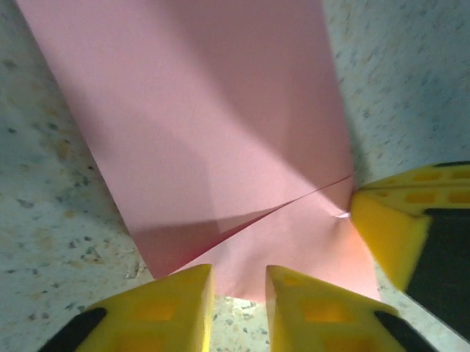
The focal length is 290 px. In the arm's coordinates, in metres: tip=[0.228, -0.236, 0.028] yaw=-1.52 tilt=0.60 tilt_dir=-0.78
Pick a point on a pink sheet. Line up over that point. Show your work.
Pink sheet: pixel (204, 103)
Going straight down, the gripper lands at: (217, 261)
Gap right in the image ≈ -0.004 m
Gap up in the image ≈ 0.059 m
Image right, in the arm's axes = (cos(yaw), sin(yaw)) = (cos(-1.52), sin(-1.52)) = (0.051, -0.999)
Image up, in the arm's axes = (-sin(yaw), cos(yaw)) = (0.999, 0.051)
Move = gap right × image right + gap up × image up = -0.004 × (0.051, -0.999) + 0.059 × (0.999, 0.051) = (0.059, 0.007) m
Target = tip + move = (0.228, -0.236) + (0.059, 0.007) = (0.287, -0.229) m
Distance to move = √(0.059² + 0.007²) = 0.059 m
Lined up to begin with (within 0.02 m)? 0.059 ≥ 0.02, so no
